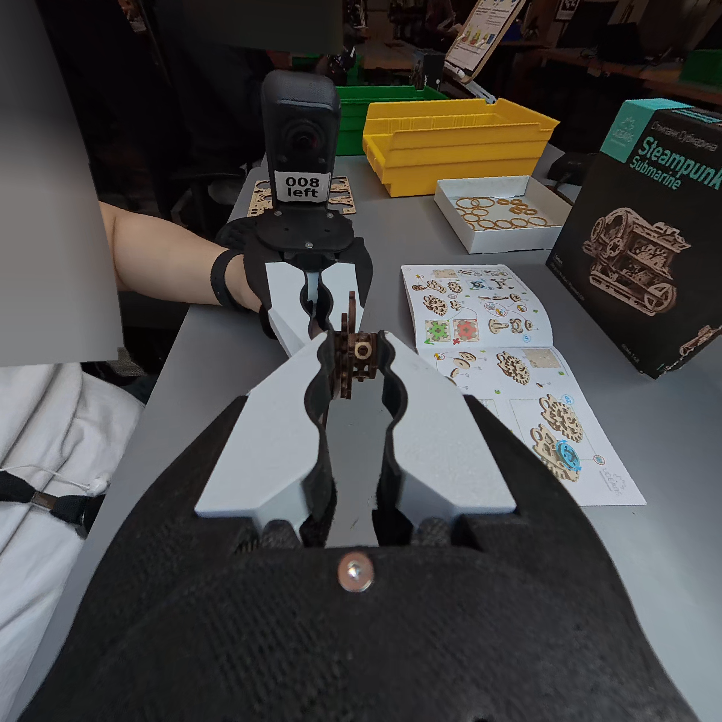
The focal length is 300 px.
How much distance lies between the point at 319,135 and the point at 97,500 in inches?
12.39

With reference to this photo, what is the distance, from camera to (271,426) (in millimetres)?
83

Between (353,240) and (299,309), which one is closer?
(299,309)

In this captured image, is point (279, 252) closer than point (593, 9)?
Yes

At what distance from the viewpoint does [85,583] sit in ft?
0.61

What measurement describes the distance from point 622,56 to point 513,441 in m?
2.81

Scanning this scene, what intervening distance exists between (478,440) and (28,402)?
1.078ft

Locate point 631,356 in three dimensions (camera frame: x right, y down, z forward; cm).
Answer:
(26.5, -0.4, 29.7)

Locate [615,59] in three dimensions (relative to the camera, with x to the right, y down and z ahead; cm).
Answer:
(149.1, -176.6, 177.3)

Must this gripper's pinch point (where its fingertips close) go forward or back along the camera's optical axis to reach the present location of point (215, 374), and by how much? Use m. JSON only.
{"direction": "forward", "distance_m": 0.138}

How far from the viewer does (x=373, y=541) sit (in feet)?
0.66

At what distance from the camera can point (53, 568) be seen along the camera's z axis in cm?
22.2

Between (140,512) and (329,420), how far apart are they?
0.647ft

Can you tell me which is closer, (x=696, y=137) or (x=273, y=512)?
(x=273, y=512)

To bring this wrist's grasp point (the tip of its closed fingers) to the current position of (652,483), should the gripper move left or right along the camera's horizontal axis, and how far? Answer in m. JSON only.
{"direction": "right", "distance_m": 0.216}

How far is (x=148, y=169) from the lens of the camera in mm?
1028

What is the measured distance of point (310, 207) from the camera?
9.52 inches

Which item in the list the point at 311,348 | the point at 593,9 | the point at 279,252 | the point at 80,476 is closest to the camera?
the point at 311,348

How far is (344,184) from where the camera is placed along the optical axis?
0.59 meters

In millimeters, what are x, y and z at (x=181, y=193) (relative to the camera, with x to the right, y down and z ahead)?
(-696, -651, 1174)

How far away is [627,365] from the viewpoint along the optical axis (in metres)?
0.29

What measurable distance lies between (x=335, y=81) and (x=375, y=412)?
95.5 centimetres

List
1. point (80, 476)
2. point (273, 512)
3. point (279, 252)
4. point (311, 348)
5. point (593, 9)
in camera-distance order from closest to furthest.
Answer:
1. point (273, 512)
2. point (311, 348)
3. point (279, 252)
4. point (80, 476)
5. point (593, 9)

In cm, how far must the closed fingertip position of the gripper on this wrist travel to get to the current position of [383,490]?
12.6

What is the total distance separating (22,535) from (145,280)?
25.8cm

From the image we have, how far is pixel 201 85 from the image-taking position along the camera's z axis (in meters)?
0.88

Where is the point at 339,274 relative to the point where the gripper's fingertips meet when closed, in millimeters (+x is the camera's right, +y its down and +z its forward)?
(-14, -48, 61)
